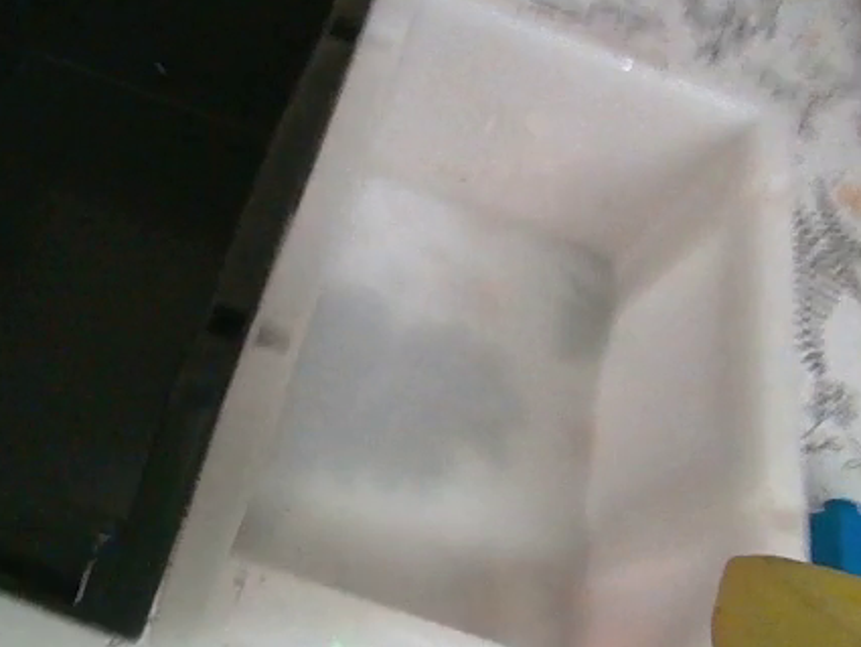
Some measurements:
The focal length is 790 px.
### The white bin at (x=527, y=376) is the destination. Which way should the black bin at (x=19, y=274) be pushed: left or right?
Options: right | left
right

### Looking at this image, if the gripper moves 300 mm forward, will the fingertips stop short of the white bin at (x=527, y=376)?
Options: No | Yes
No

